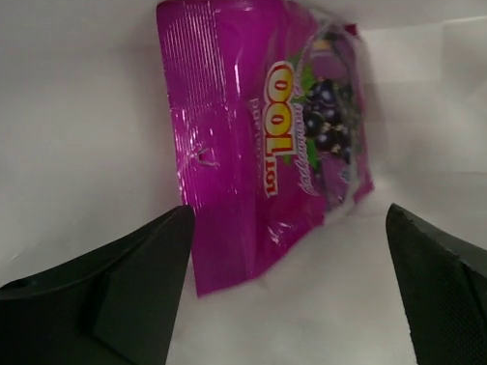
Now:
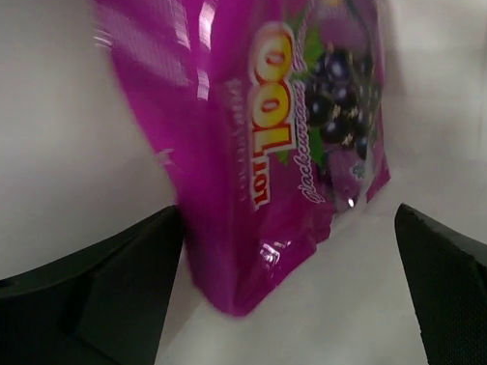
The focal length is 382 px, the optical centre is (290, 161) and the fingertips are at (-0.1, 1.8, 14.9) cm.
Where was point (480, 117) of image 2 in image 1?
[443, 135]
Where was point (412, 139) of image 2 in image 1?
[390, 156]
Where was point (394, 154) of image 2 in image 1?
[377, 169]
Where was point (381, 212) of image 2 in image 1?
[367, 214]
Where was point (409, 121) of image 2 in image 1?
[387, 141]
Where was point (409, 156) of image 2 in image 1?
[389, 170]
